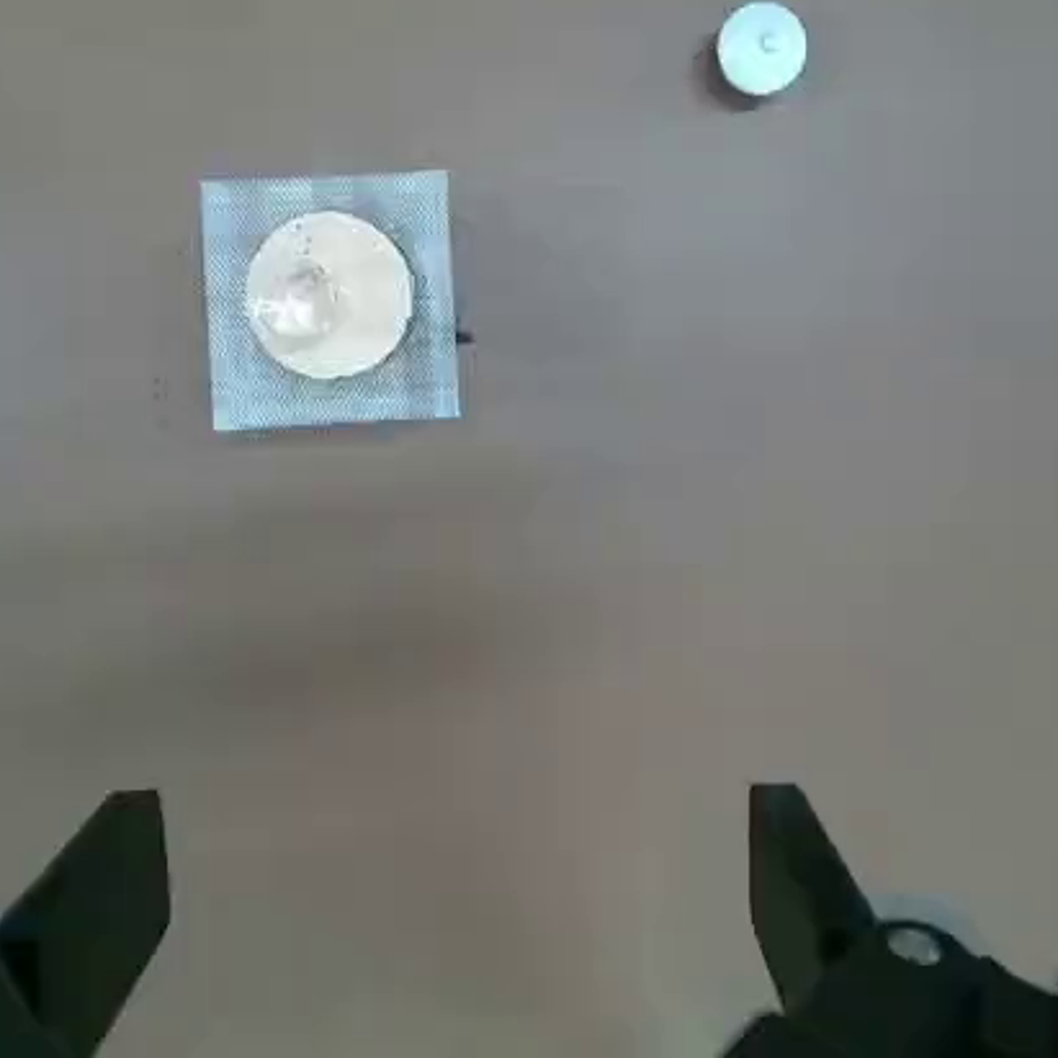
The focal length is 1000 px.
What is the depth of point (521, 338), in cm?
62.9
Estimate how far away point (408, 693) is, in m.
0.656
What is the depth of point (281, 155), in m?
0.617
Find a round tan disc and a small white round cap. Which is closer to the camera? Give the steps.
Round tan disc: at (325, 302), depth ~ 49.8 cm
Small white round cap: at (760, 47), depth ~ 57.4 cm
Comparison: 49.8 < 57.4
Closer to the camera: round tan disc
